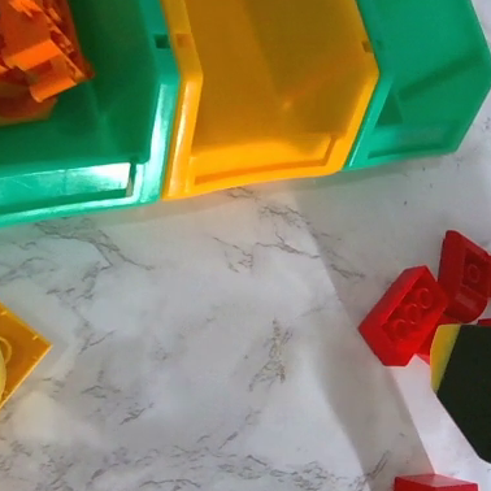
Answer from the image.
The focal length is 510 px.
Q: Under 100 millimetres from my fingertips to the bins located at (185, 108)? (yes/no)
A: no
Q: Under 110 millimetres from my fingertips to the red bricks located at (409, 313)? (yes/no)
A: no
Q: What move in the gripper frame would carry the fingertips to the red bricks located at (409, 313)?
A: right by 99 millimetres, down by 156 millimetres, forward by 184 millimetres
